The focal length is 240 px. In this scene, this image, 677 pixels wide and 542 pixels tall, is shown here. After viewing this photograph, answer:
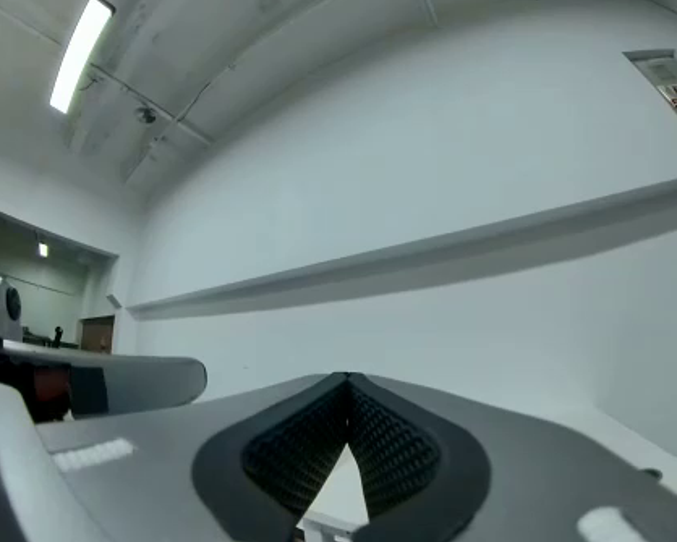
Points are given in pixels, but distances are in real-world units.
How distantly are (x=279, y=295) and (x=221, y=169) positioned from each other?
4.679ft

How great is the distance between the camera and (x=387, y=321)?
1099mm

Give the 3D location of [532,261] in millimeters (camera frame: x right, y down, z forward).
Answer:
(788, -30, 830)

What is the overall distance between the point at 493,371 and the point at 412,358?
1.099ft

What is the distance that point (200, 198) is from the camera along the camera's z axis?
2.132 metres

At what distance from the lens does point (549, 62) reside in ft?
2.442

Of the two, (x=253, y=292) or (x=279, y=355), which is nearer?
(x=279, y=355)

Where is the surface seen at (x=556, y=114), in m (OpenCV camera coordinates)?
(0.952, -0.682, 0.714)

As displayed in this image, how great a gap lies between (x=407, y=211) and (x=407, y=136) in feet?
1.407

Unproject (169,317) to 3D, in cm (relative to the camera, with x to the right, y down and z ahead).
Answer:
(-171.1, 49.0, 222.2)

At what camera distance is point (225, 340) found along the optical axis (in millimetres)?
1656

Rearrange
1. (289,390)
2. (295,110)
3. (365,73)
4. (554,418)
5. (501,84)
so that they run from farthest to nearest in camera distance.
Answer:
(295,110), (365,73), (501,84), (554,418), (289,390)

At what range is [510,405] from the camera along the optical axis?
748 millimetres

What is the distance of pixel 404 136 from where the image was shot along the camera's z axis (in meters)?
1.097

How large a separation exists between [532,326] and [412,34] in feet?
6.640

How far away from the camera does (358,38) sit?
1435mm

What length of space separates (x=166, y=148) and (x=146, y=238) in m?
1.198

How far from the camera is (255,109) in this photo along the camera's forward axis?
207.3 centimetres

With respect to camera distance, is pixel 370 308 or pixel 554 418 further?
pixel 370 308

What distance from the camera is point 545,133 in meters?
0.736

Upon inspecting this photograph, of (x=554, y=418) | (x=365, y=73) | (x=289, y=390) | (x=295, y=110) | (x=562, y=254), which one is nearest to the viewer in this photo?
(x=289, y=390)

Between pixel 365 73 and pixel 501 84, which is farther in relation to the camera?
pixel 365 73

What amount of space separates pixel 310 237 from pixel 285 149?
788 mm
